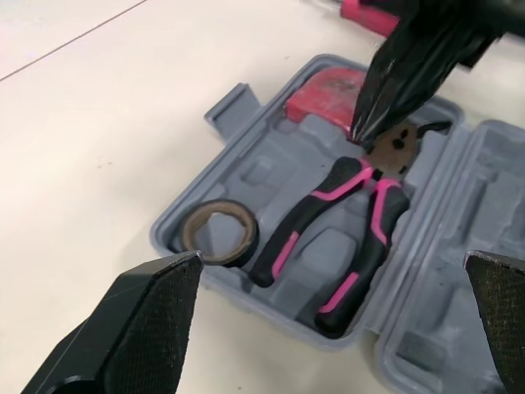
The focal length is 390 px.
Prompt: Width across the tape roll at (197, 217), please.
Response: About 42 millimetres.

